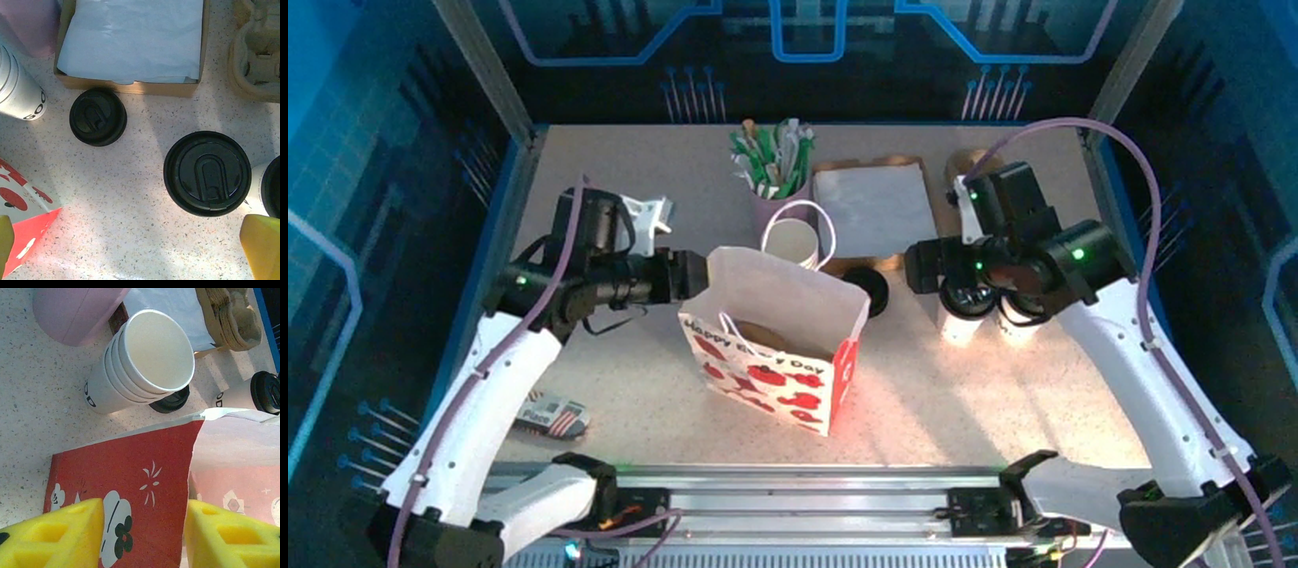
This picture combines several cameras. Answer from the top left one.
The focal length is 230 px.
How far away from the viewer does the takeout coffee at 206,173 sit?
22cm
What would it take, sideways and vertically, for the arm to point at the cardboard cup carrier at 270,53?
right 20cm, up 4cm
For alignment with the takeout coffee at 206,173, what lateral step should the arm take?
right 8cm
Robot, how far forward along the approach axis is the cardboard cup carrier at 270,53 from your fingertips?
26cm
